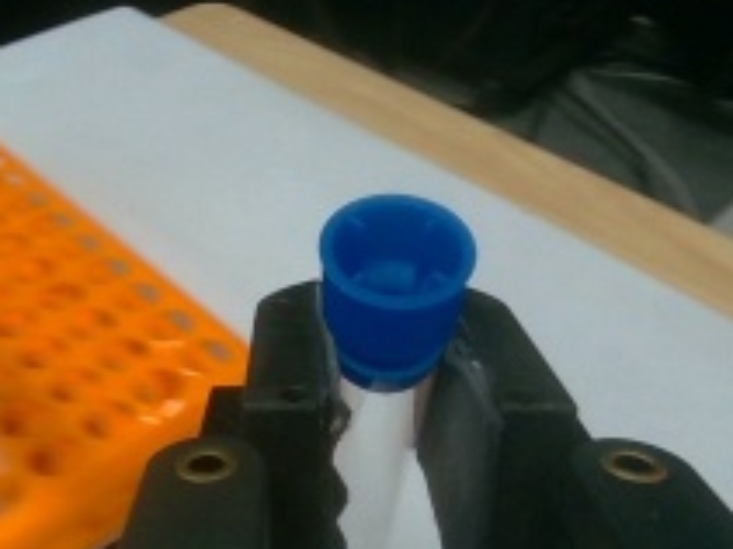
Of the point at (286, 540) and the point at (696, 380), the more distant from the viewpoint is the point at (696, 380).
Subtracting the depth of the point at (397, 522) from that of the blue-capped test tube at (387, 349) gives -22.1 centimetres.
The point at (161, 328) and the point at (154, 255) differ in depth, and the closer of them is the point at (161, 328).
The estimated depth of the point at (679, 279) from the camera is 45.3 centimetres.
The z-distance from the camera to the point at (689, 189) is 163.2 centimetres.
